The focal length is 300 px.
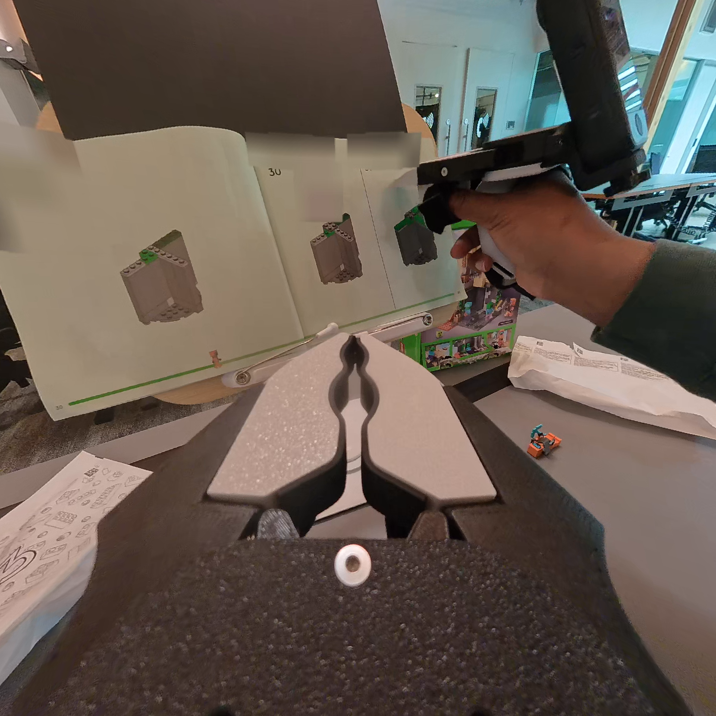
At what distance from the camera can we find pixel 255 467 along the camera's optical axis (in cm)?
6.9

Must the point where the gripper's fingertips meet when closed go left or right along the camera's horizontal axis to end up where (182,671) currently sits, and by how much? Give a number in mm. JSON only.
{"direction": "left", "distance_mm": 21}

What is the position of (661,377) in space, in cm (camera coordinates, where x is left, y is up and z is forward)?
(-46.2, -3.0, 45.7)

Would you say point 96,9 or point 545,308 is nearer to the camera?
point 96,9

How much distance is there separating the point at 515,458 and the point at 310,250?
24.5 cm

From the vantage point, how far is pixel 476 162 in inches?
8.07

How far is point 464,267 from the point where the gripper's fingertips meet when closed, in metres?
0.381

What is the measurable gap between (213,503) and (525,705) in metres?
0.058

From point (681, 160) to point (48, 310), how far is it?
25.771 ft

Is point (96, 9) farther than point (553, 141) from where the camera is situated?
Yes

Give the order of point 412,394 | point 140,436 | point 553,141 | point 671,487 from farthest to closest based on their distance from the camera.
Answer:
1. point 140,436
2. point 671,487
3. point 553,141
4. point 412,394

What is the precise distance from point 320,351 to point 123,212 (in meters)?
0.204

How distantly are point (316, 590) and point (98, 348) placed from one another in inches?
9.70

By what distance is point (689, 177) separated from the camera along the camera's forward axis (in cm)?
323.6

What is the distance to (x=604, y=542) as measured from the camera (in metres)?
0.277

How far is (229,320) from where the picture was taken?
0.774ft

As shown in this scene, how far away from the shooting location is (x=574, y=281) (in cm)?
20.6

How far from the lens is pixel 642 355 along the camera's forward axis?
0.202 m

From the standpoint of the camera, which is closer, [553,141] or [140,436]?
[553,141]

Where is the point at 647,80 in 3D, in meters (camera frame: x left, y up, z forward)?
(-4.080, 3.912, 4.232)

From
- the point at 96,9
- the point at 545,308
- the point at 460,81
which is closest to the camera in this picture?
the point at 96,9

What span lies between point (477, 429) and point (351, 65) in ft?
1.189

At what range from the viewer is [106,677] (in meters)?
0.038

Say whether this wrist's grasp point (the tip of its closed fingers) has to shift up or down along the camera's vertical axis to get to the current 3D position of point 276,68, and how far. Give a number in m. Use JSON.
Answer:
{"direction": "up", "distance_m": 0.236}

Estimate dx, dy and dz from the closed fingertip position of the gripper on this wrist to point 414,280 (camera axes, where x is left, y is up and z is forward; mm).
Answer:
(-61, 72, 174)

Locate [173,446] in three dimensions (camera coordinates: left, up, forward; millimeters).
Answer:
(253, -121, 413)

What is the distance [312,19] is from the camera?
0.882 ft
